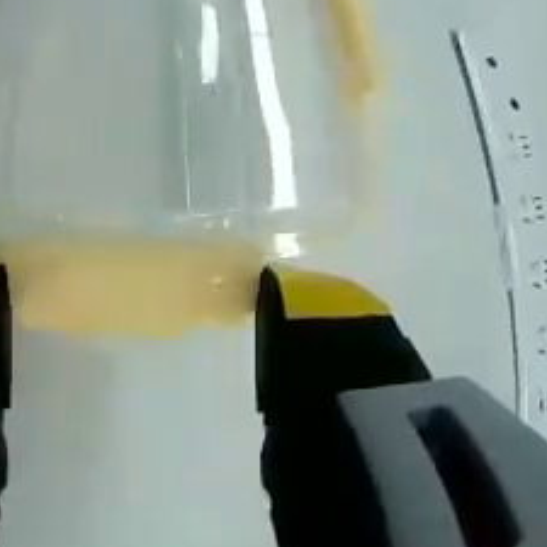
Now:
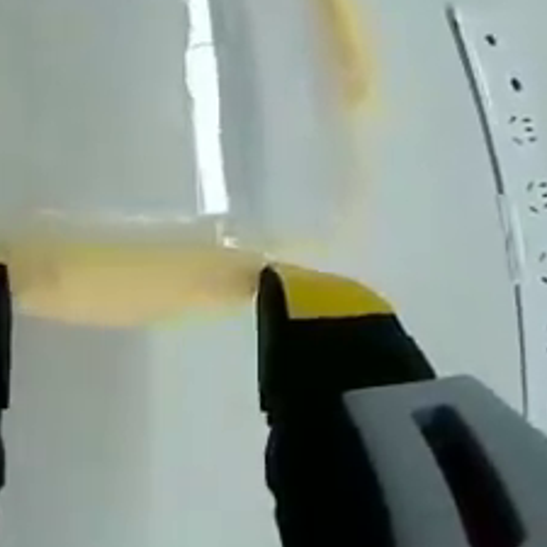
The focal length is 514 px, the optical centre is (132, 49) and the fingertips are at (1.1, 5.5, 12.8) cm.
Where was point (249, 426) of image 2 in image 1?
[245, 430]
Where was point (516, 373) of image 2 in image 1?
[509, 374]
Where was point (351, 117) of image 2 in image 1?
[358, 108]
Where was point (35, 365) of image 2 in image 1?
[36, 367]
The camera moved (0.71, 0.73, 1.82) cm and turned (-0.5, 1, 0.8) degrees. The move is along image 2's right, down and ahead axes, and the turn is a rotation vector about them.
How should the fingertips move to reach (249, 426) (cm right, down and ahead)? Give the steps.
In image 1: (245, 430)
Lens distortion: too large to triangulate
Depth by eye ~ 15.6 cm
Right of the camera ~ 4.5 cm
Down from the camera ~ 14.6 cm
Offset = (right, down, depth) - fingertips = (4.5, 14.6, 15.6) - (1.1, 5.5, 12.8) = (3.4, 9.1, 2.8) cm
Between the fingers? no
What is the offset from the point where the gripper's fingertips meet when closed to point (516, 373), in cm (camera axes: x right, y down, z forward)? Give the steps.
In image 1: (509, 374)
Lens distortion: too large to triangulate
Depth by eye ~ 16.6 cm
Right of the camera ~ 19.7 cm
Down from the camera ~ 16.6 cm
Offset = (right, down, depth) - fingertips = (19.7, 16.6, 16.6) - (1.1, 5.5, 12.8) = (18.6, 11.1, 3.8) cm
Between the fingers? no
